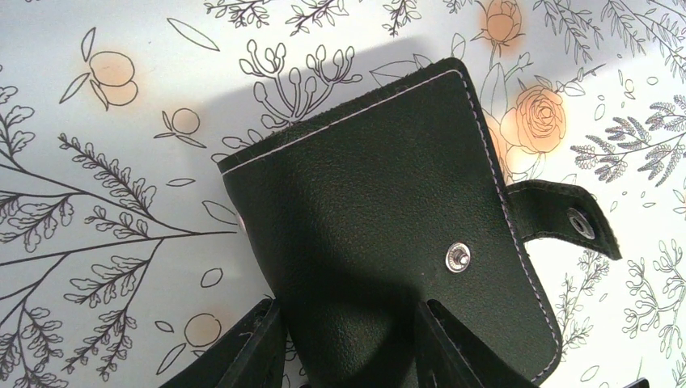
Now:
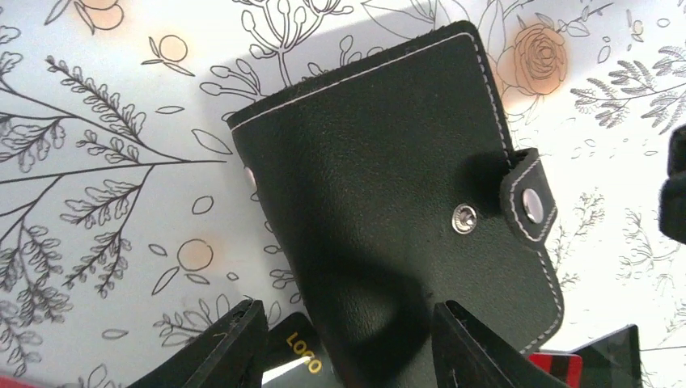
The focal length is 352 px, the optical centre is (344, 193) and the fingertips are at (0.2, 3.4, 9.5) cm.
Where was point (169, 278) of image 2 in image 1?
[175, 356]
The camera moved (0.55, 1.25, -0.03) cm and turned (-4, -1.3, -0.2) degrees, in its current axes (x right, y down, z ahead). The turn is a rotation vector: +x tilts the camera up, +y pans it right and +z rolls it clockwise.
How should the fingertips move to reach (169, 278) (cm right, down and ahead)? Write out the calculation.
Same point in image 1: (175, 356)
Lens distortion: small
Corrected for the turn = (175, 356) rotated by (4, 1.3, 0.2) degrees = (189, 325)
Disparity in y = 325 - 278 = 47 px
Pixels from centre = 325 - 193 = 132 px
Depth = (focal length * move down - pixels from centre * move ahead) / disparity = (352 * 1.25 - 132 * (-0.03)) / 47 = (440 - (-3.96)) / 47 = 443.96 / 47 = 9.4 cm
Right of the camera = (x - centre x) * depth / focal length = (169 - 344) * 9.4 / 352 = -4.7 cm
Down from the camera = (y - centre y) * depth / focal length = (278 - 193) * 9.4 / 352 = 2.3 cm
From the fingertips = (right, down, depth) - fingertips = (-4.7, 2.3, 9.4) - (0.2, 3.4, 9.5) = (-4.9, -1.1, -0.1) cm
Between the fingers? maybe
